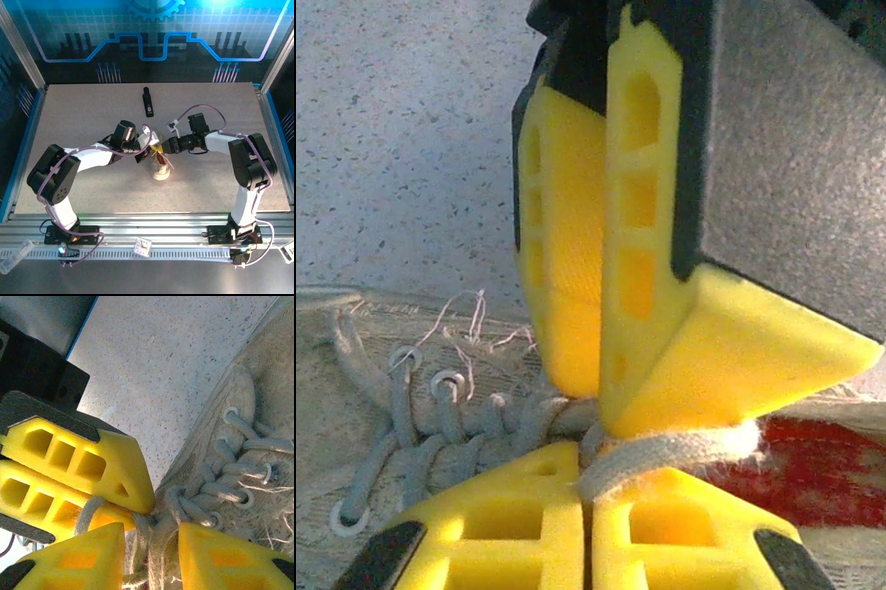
> I need to know: is the surface at [507, 186] nearer the camera than the surface at [793, 9] is?
no
> Say whether the surface at [417, 539] is located less than 12 cm from the camera that shot this.
yes
> What is the true 3D distance from the surface at [868, 507] to the surface at [608, 496]? Roughly is fine.
9 cm
> Of the surface at [868, 507] and the surface at [446, 523], which lies nearer to the camera?
the surface at [446, 523]
> Say which is more distant from the camera: the surface at [608, 496] or the surface at [322, 13].
the surface at [322, 13]
> Calculate the distance from the surface at [322, 13] to the surface at [507, 186]. Roughly is fine.
17 cm
